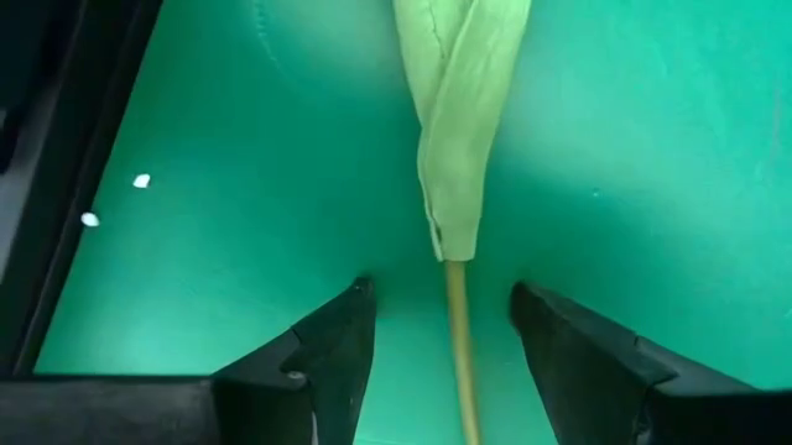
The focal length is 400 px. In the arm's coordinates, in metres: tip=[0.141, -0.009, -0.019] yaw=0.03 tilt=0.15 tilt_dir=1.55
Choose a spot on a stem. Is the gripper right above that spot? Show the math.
Stem: at (460, 346)
Spot straight below the gripper: (437, 296)
Offset right in the picture ≈ 0.007 m
Offset up in the picture ≈ -0.013 m
Picture right, in the arm's axes = (cos(yaw), sin(yaw)) = (cos(0.03), sin(0.03)) = (1.000, 0.030)
Picture up, in the arm's axes = (-sin(yaw), cos(yaw)) = (-0.030, 1.000)
Move = offset right · picture right + offset up · picture up = 0.007 · (1.000, 0.030) + (-0.013) · (-0.030, 1.000) = (0.007, -0.013) m
Target = tip + move = (0.141, -0.009) + (0.007, -0.013) = (0.148, -0.022) m
Length of the move = √(0.007² + (-0.013)²) = 0.015 m
Lined up (within 0.02 m)? 0.015 < 0.02, so yes
